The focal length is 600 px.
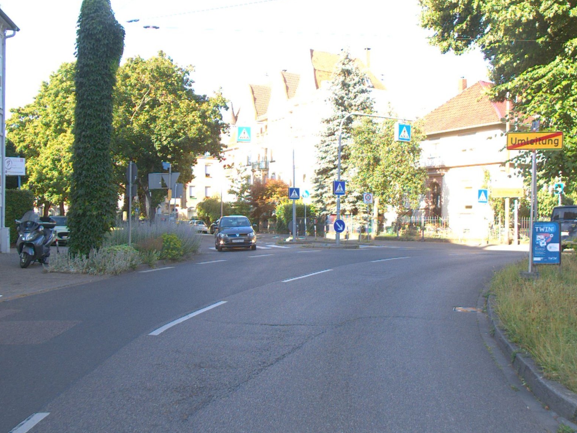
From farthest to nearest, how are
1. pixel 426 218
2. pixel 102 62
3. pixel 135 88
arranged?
1. pixel 426 218
2. pixel 135 88
3. pixel 102 62

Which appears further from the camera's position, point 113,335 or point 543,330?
point 113,335

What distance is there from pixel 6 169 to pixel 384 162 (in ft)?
74.9

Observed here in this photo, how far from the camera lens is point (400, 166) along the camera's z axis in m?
39.6

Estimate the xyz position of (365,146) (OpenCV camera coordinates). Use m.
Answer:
(5.14, -4.45, 40.33)

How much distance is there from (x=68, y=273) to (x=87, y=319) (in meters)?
6.83

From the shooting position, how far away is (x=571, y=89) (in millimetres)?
15886

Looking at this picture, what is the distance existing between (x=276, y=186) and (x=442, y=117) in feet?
70.2

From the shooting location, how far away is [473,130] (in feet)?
135

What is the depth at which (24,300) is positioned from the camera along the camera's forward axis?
10243mm

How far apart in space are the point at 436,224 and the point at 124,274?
104ft

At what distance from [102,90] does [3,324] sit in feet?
30.2

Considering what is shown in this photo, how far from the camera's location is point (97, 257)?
1497 cm

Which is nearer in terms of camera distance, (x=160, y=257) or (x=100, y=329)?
(x=100, y=329)

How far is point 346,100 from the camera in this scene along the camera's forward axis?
155ft

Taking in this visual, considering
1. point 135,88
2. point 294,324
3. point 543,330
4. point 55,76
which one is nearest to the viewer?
point 543,330

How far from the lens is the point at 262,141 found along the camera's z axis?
3053 inches

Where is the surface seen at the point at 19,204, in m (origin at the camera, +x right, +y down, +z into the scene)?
(-12.08, -0.50, 26.79)

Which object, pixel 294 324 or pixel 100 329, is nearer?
pixel 100 329

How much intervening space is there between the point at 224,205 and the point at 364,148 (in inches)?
1528

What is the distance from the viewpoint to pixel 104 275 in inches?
570

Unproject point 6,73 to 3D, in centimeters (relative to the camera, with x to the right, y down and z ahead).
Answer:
(-1085, -523, 2283)

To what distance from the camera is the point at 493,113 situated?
3955 centimetres
